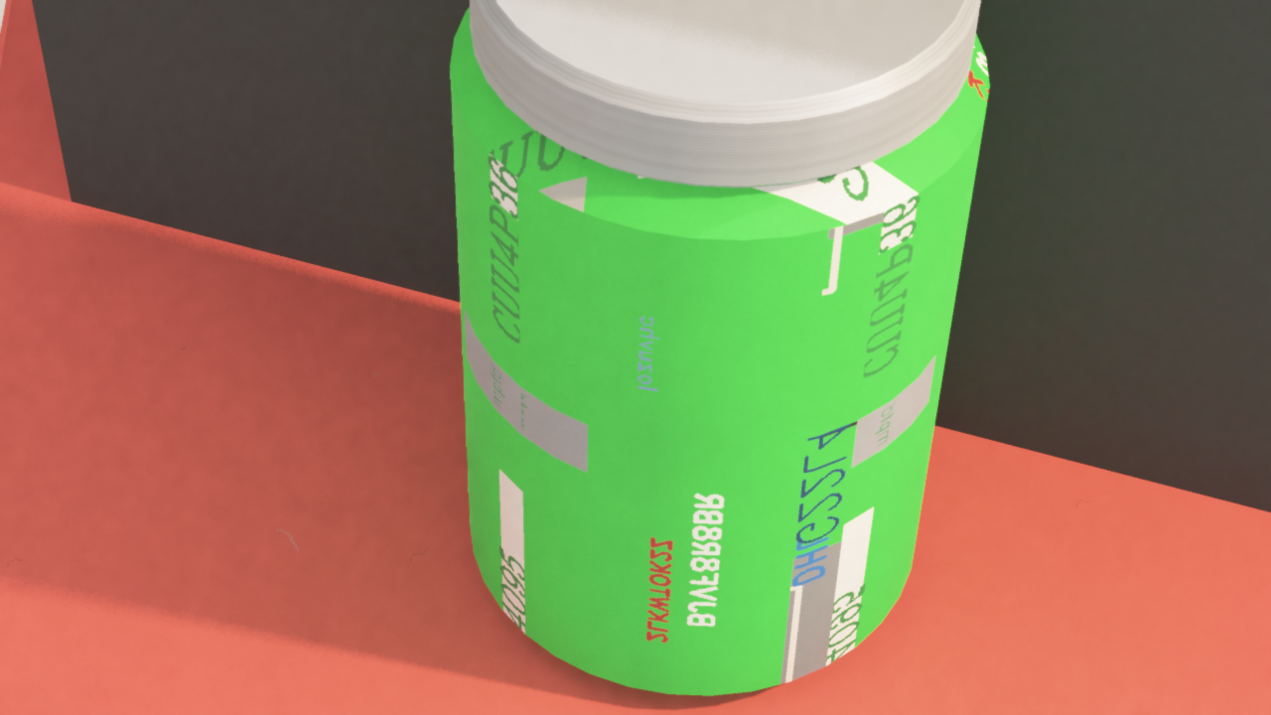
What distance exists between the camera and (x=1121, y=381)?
42.3 centimetres

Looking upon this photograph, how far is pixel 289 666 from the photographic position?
401 millimetres

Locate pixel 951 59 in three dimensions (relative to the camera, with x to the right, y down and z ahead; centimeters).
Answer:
(4.4, -4.2, 32.2)

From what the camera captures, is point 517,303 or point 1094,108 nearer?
point 517,303

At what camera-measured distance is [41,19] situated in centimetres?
45.4

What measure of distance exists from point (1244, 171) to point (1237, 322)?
3.3cm

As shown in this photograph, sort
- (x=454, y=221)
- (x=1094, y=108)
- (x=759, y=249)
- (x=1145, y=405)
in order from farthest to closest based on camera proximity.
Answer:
1. (x=454, y=221)
2. (x=1145, y=405)
3. (x=1094, y=108)
4. (x=759, y=249)

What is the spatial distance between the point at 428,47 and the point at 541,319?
0.100 m

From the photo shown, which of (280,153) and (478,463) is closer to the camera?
(478,463)

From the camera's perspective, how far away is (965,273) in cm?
41.8

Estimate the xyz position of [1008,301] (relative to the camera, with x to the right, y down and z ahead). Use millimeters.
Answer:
(68, -10, 419)

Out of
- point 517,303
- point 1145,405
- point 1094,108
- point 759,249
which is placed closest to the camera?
point 759,249

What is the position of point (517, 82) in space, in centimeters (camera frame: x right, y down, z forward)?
(-1.6, -3.8, 32.2)

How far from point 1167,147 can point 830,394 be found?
0.269 ft

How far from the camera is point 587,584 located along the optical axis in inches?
14.87

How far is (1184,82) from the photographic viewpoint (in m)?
0.375

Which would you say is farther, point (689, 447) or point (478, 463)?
point (478, 463)

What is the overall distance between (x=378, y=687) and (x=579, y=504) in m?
0.059

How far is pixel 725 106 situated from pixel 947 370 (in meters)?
0.140

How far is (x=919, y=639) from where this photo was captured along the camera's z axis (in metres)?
0.408

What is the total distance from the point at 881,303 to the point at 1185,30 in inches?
2.95

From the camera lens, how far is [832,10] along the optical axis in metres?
0.324

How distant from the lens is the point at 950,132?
0.333 m
